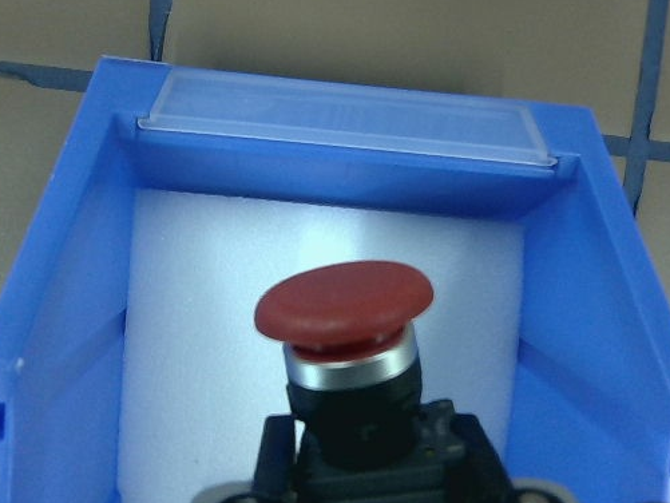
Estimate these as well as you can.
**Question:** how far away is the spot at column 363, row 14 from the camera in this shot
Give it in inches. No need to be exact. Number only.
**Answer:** 11

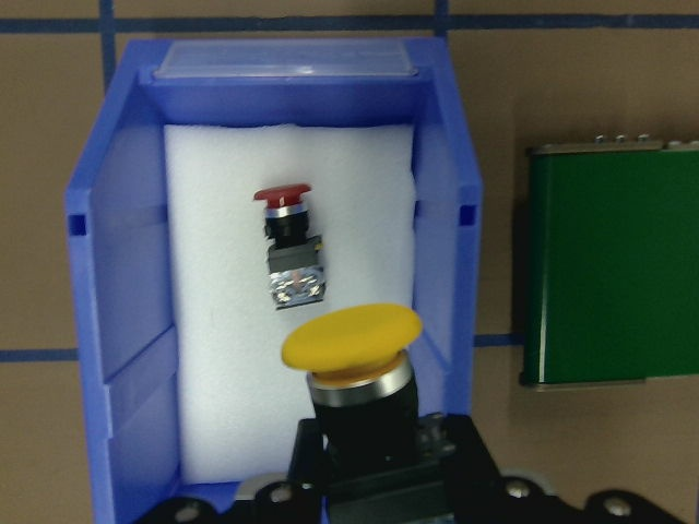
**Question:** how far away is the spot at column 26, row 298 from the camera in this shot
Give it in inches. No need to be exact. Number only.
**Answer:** 15

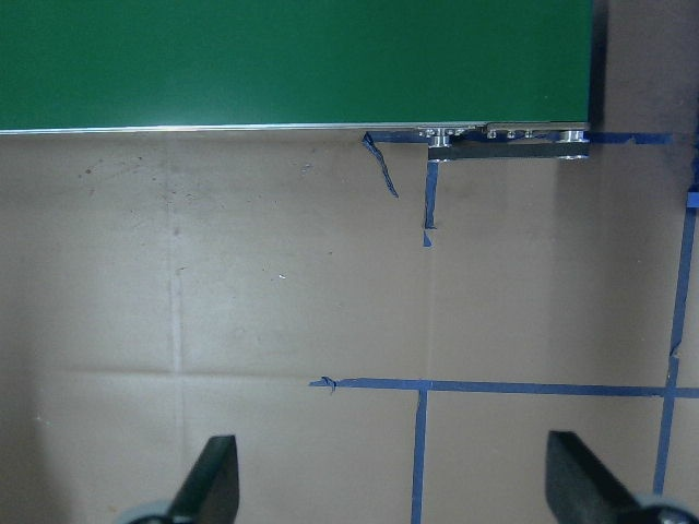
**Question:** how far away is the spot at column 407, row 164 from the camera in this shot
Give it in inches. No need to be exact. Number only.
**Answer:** 19

